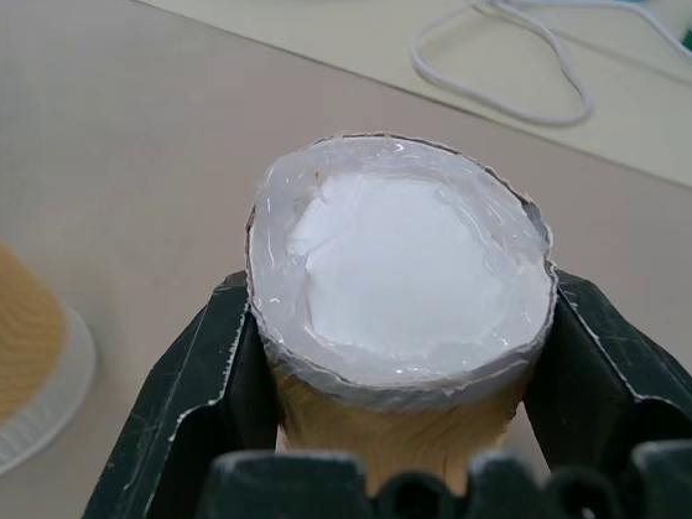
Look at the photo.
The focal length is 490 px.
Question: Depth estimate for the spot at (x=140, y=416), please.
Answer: approximately 60 mm

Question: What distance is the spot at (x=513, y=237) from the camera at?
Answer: approximately 80 mm

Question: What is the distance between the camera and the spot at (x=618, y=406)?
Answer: approximately 60 mm

